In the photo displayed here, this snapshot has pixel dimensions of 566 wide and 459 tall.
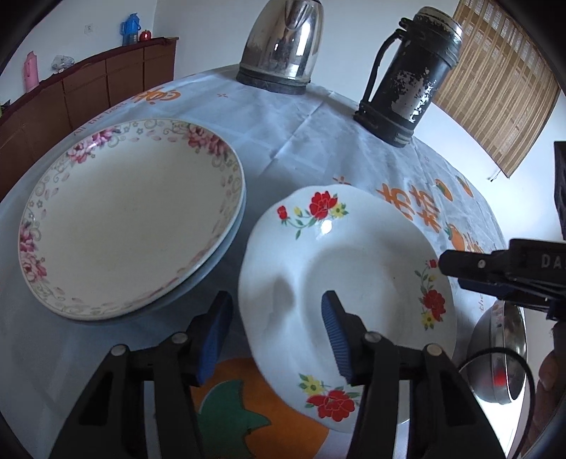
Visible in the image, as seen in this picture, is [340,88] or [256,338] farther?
[340,88]

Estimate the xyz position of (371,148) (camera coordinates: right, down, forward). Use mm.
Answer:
(154, -152, 306)

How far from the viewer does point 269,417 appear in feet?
0.303

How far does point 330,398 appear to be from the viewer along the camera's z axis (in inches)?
3.41

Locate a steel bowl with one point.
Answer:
(502, 353)

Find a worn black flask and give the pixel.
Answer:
(407, 71)

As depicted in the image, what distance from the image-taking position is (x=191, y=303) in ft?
0.390

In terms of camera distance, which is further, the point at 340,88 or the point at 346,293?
the point at 340,88

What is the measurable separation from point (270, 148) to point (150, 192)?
0.138 meters

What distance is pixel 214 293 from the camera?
12.6 centimetres

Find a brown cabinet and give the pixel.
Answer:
(88,88)

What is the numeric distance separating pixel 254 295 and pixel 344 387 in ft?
0.248

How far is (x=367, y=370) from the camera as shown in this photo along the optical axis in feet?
0.204

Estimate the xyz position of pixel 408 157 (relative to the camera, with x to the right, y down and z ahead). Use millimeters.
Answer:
(266, -171, 354)

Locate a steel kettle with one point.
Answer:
(283, 46)

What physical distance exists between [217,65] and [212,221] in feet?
6.914

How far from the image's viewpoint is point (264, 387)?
102 mm

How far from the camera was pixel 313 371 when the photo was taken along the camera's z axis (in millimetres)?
103

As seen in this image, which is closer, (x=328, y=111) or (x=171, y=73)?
(x=328, y=111)

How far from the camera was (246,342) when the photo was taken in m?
0.115

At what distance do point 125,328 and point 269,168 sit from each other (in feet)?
0.601
